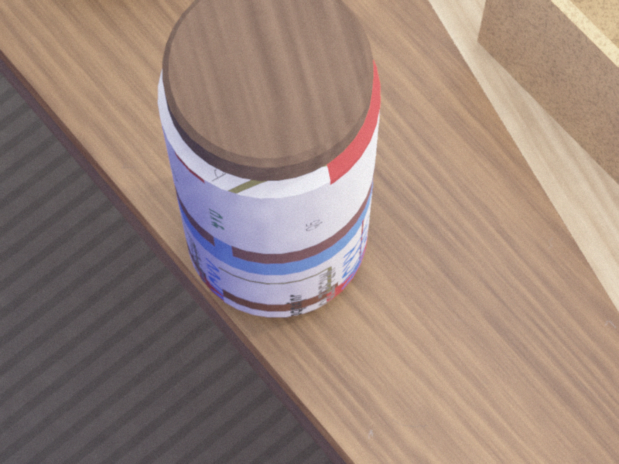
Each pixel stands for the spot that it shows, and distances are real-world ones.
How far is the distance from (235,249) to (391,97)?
0.127 m

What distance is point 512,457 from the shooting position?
2.003 feet

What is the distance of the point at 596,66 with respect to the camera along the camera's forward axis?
1.936 feet

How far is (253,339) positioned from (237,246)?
8.1cm

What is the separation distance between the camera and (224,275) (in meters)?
0.590

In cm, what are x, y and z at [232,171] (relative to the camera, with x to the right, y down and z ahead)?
(-2.2, -1.7, 49.5)

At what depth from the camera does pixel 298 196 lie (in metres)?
0.505

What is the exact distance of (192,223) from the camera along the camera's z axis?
1.852 ft

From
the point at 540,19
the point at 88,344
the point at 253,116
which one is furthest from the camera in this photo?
the point at 88,344

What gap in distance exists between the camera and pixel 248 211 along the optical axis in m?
0.516

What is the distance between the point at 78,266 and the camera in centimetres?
132.5

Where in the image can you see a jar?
[271, 147]

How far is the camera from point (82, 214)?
133.9cm

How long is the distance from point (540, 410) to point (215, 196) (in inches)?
6.57

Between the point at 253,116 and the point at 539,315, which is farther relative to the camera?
the point at 539,315

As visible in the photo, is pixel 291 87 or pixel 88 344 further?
pixel 88 344

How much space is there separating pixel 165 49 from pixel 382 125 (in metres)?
0.168

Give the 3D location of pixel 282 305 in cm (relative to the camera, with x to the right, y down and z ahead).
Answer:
(-1.0, 2.5, 60.7)
